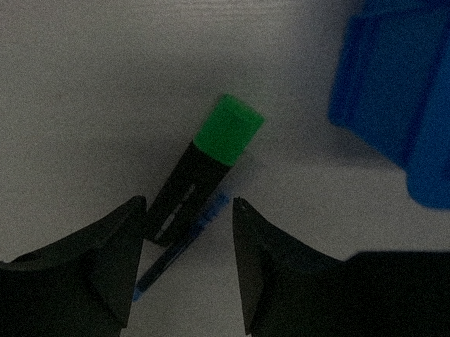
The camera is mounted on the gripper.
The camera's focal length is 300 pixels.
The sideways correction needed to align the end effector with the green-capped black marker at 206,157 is 0.4 inches right.
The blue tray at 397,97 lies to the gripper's right.
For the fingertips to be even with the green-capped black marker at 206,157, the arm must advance 1.1 inches.
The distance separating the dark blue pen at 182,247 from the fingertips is 2.6 inches.
